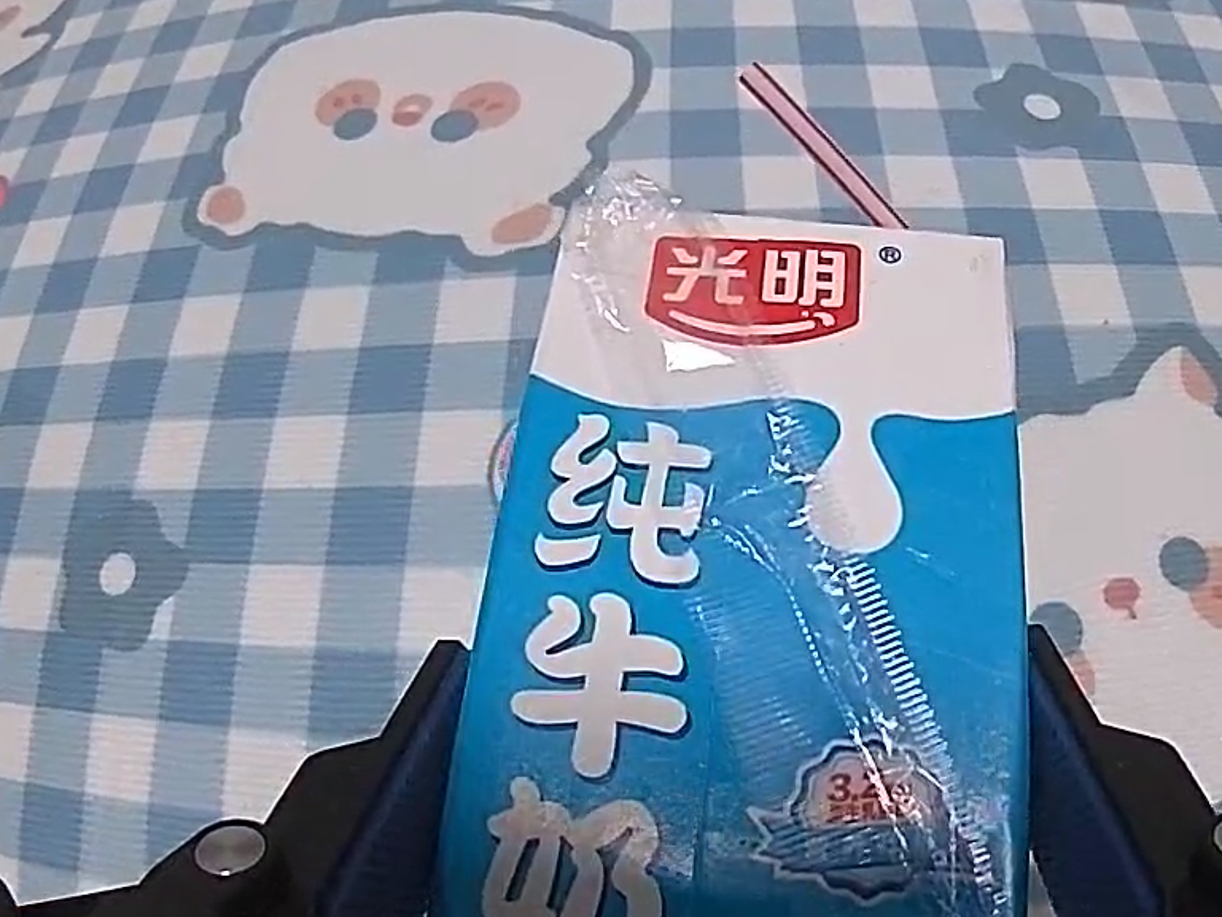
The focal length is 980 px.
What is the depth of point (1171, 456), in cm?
16.6
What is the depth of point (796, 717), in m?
0.103
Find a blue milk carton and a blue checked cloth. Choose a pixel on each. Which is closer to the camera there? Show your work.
Blue milk carton: pixel (739, 757), depth ≈ 10.0 cm
Blue checked cloth: pixel (128, 456), depth ≈ 16.6 cm
Compare the depths: 10.0 < 16.6
Closer: blue milk carton
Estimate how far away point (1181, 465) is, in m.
0.165
